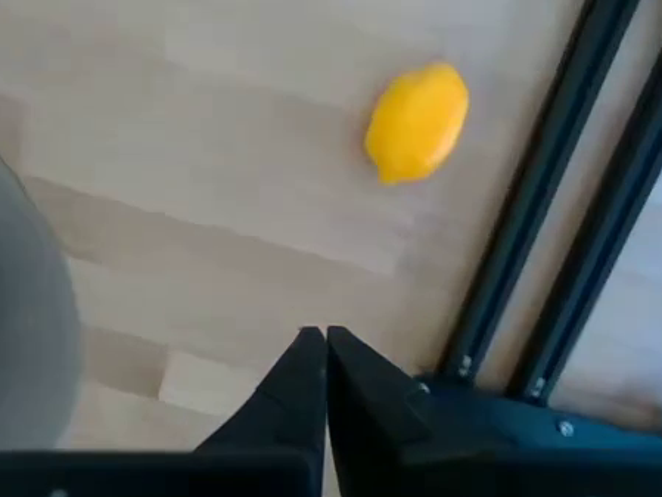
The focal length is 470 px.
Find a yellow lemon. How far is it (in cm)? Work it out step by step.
Location: (419, 117)
Edge pixels: (390, 183), (441, 63)
Apparent span = √((441 - 390)² + (183 - 63)²) = 130 px
Physical span ≈ 7.3 cm
Depth = focal length × physical span / apparent span = 470 × 7.3 / 130 = 26.4 cm
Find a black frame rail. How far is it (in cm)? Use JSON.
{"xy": [602, 44], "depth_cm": 26.9}
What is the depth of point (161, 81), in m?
0.301
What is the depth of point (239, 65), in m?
0.295
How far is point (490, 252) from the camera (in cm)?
31.2
